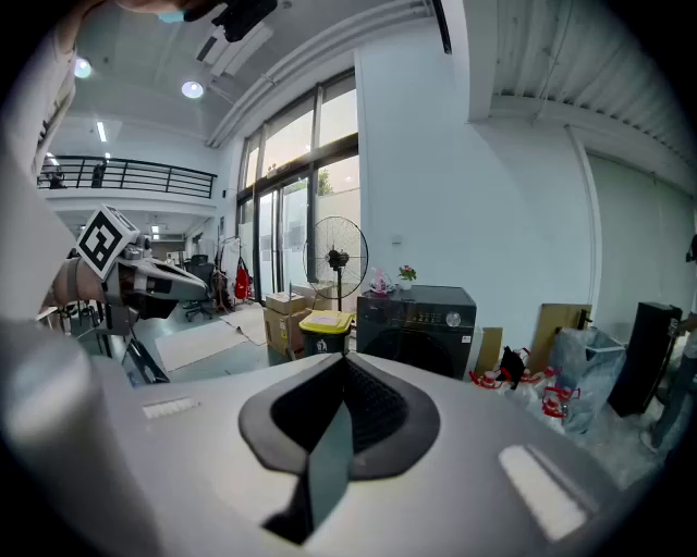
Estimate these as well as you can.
### Give the depth of the spot at pixel 246,239 relative to the camera. Give it in metres. Reply in plain English.
3.19 meters or so.

### How far away from the viewer does the spot at pixel 399,128 sit (metres)? Reply in plain English.
It's 1.27 meters away.

### From the viewpoint of this shot, is the spot at pixel 352,309 under 0.88 meters away?
No

